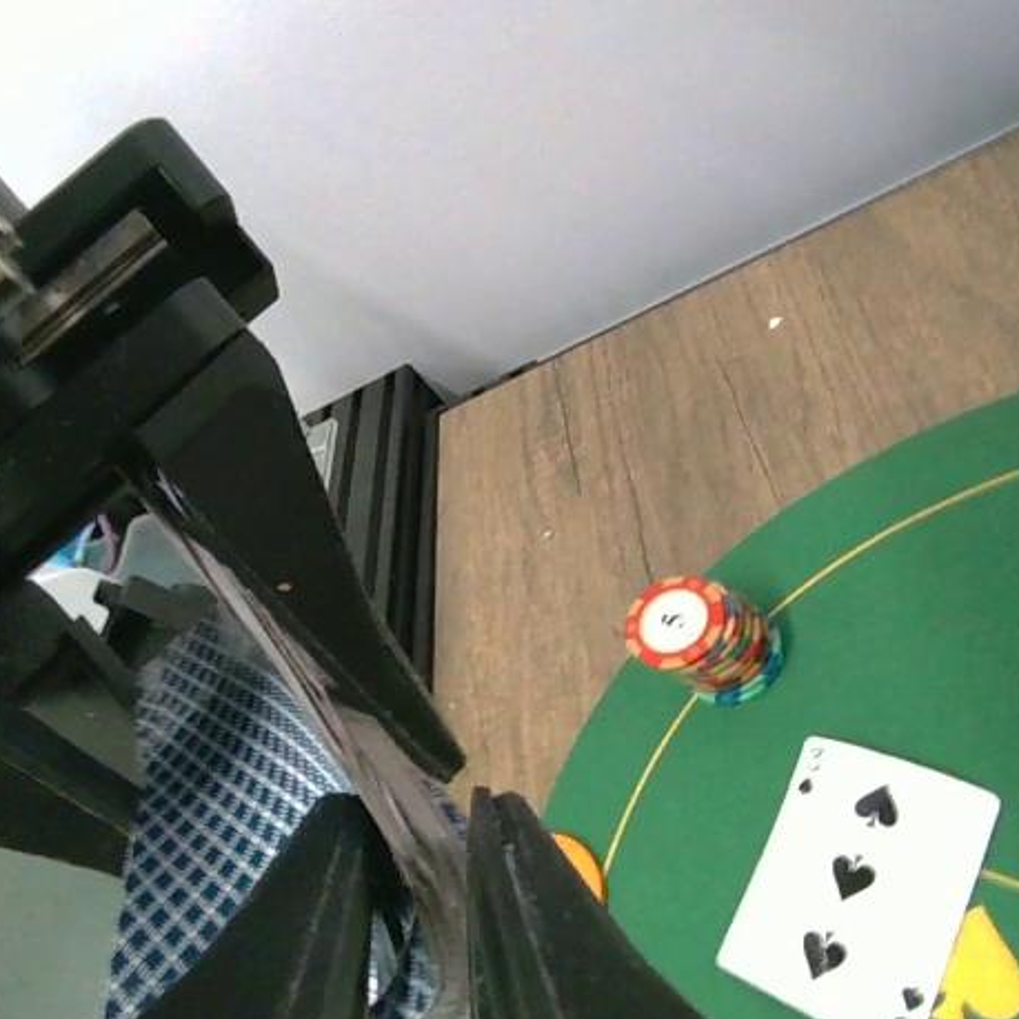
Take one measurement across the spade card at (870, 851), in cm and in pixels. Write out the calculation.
Actual span ≈ 8.7 cm
Edges: (813, 1018), (902, 760)
Span in the image = √((902 - 813)² + (1018 - 760)²) = 273 px
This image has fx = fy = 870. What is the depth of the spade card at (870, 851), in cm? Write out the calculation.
Depth = focal length × actual span / span in the image = 870 × 8.7 / 273 = 27.7 cm
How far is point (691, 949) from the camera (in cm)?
29.6
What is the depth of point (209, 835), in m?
0.125
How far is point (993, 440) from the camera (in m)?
0.330
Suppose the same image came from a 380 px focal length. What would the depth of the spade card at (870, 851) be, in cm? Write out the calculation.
Depth = focal length × actual span / span in the image = 380 × 8.7 / 273 = 12.1 cm
